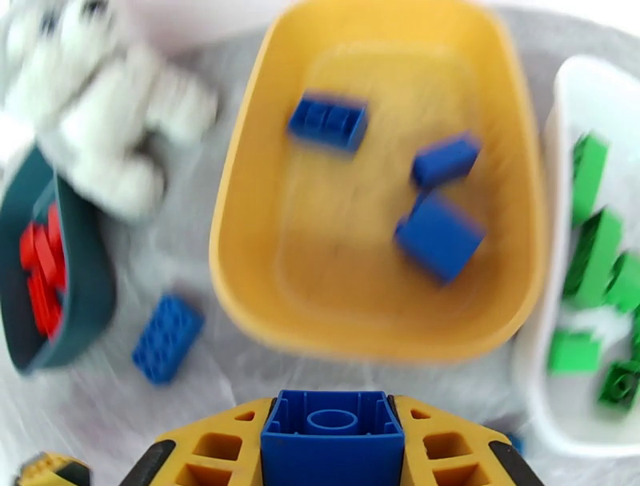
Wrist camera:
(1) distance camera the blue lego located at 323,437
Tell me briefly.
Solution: 0.058m.
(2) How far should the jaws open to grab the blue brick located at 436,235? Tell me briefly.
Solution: Close to 0.040m.
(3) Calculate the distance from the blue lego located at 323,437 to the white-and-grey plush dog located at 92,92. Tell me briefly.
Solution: 0.234m
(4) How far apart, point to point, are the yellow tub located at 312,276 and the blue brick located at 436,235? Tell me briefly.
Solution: My estimate is 0.082m.
